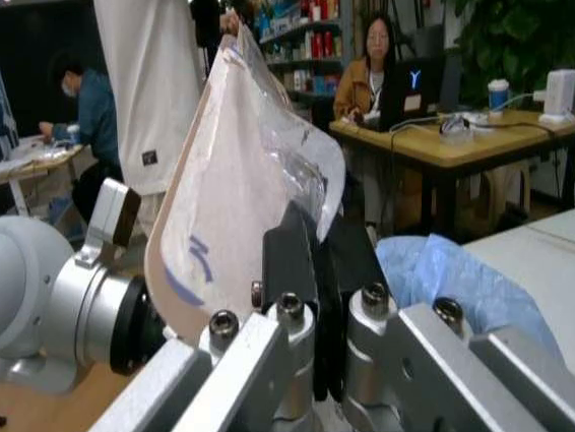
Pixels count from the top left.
Operator: hey which is further back, point x=462, y=45 or point x=548, y=126
Answer in JSON.
Robot: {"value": "point x=462, y=45"}
Operator: Give the depth of point x=98, y=243 relative to the camera. Report lengths in mm. Answer in JSON.
Robot: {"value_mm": 296}
Operator: Now determine: point x=121, y=307 or point x=209, y=172, which is farther from the camera? Answer in JSON.
Robot: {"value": "point x=121, y=307"}
Operator: For this image, determine the depth of point x=556, y=58. Report lengths in mm. Answer in JSON.
Robot: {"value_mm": 2194}
Operator: How far into the scene is point x=128, y=32, counting from the camera, in mm? Answer in JSON.
Robot: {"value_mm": 828}
